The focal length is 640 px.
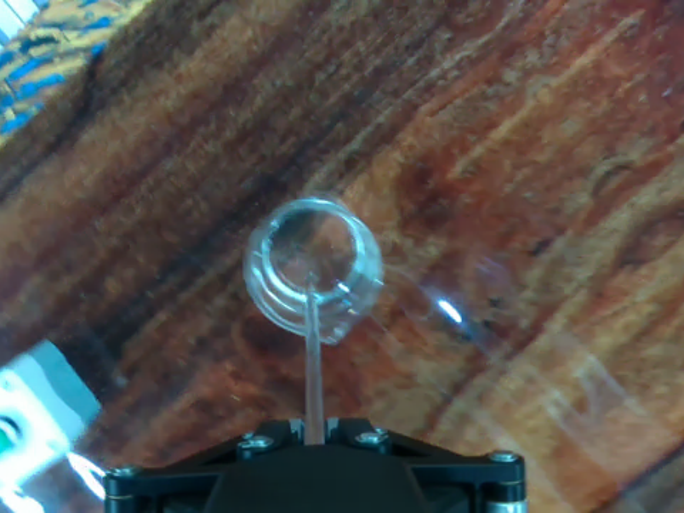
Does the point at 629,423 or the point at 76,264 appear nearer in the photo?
the point at 76,264

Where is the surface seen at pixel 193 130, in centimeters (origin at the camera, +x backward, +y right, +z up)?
(-49.8, -11.6, 9.8)

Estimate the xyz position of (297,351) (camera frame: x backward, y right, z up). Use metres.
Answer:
(-0.529, -0.037, -0.078)

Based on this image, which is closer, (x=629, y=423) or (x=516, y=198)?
(x=516, y=198)

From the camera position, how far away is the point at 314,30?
0.49 m

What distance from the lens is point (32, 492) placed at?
53.6 cm

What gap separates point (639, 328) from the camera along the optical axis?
0.54 m

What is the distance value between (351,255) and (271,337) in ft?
0.31

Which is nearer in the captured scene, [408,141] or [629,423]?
[408,141]

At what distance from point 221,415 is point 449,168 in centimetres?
27.5

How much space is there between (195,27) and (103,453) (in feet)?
1.16

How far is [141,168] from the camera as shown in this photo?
50.1cm

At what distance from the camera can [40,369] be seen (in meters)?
0.47

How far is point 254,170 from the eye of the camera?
19.88 inches

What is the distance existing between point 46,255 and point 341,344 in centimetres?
24.7

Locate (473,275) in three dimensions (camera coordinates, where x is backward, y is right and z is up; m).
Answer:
(-0.526, 0.107, -0.016)

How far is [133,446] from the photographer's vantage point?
1.753ft

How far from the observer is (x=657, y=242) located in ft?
1.74

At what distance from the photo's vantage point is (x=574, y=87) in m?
0.51

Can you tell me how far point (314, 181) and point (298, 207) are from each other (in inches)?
1.29

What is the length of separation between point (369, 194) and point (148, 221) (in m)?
0.18
